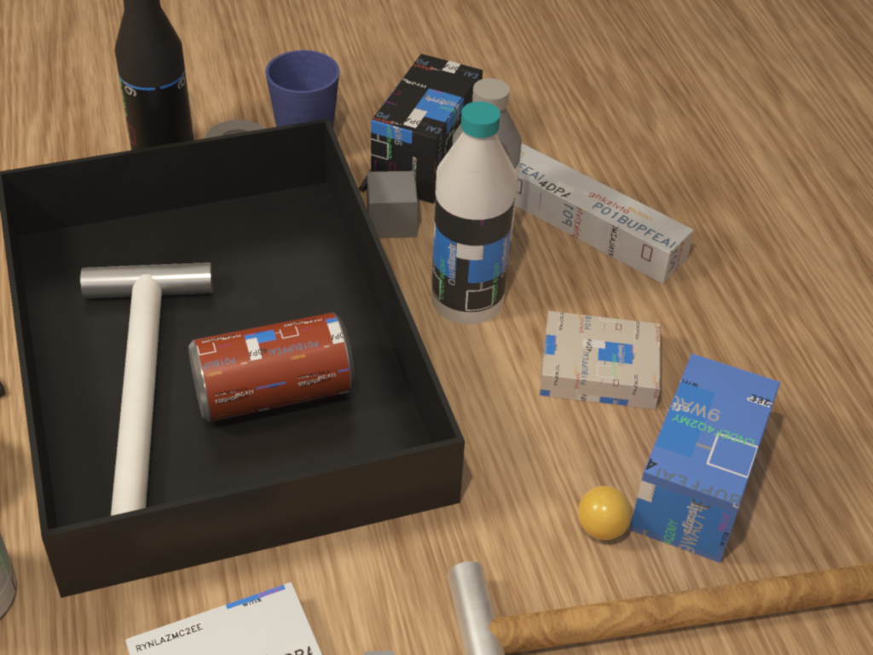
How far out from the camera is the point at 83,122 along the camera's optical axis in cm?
130.3

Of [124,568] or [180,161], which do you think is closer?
[124,568]

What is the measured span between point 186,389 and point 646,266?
42.4cm

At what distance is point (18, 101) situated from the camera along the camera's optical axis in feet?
4.341

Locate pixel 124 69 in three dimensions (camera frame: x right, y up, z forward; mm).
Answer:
(-278, 230, 1148)

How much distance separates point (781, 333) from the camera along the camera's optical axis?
1.128 m

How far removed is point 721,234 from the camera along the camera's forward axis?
1.218 m

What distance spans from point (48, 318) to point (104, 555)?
11.18 inches

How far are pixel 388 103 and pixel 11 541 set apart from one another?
524mm

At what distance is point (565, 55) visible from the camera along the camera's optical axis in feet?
4.643

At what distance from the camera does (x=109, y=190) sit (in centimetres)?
117.4

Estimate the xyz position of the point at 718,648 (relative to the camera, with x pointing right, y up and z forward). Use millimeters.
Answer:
(199, -226, 909)

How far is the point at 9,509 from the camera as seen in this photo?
3.185 feet

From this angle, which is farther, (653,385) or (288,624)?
(653,385)

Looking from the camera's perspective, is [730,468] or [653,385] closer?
[730,468]

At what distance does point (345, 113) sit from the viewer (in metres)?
1.328

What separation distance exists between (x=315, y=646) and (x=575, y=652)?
18.2 cm
